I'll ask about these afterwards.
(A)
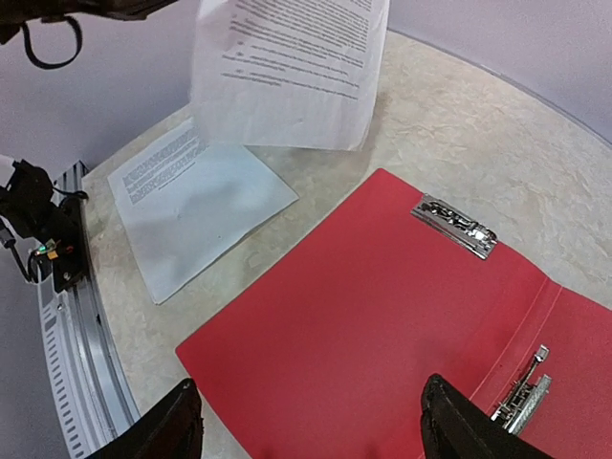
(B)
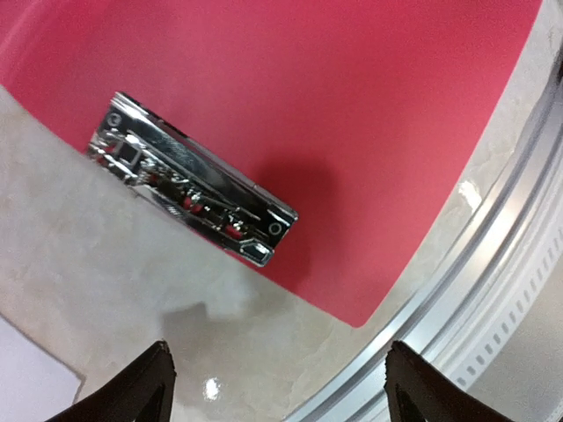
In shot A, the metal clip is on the right.
